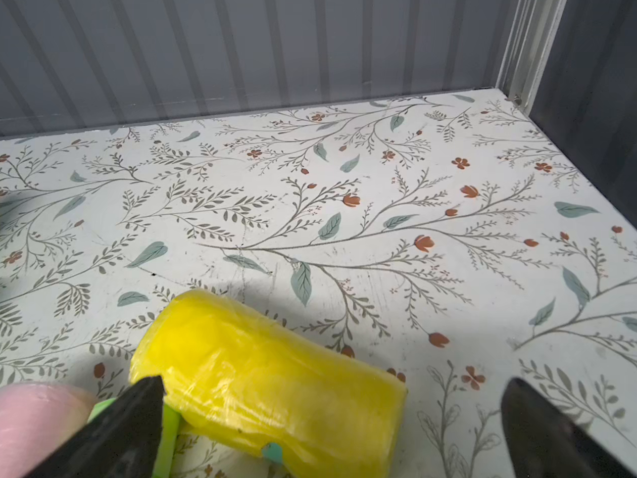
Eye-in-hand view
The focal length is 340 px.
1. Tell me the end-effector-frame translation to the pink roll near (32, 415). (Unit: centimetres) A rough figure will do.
Roughly 13 centimetres to the left, 6 centimetres down and 3 centimetres forward.
